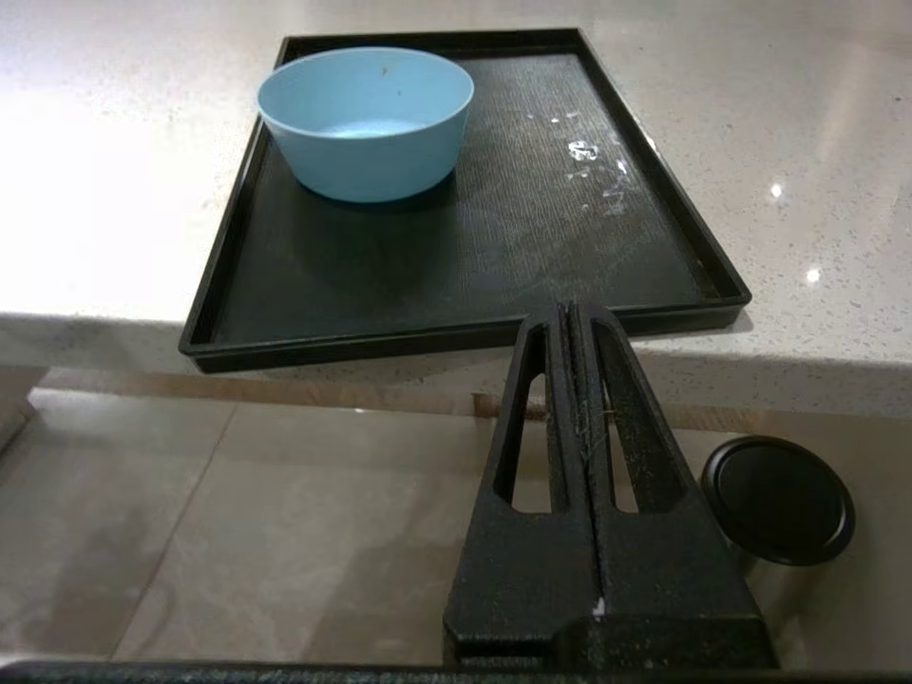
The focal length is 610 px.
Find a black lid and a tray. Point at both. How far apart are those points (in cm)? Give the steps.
Black lid: at (779, 498), depth ≈ 83.7 cm
Tray: at (479, 257), depth ≈ 30.9 cm
Offset in the image plane ≈ 46.2 cm
Depth offset = 83.7 - 30.9 = 52.8 cm
Distance = sqrt(offset in the image plane^2 + depth offset^2) = sqrt(46.2^2 + 52.8^2) = 70.2 cm
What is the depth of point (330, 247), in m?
0.314
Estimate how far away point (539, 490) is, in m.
1.157
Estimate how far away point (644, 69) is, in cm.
49.6
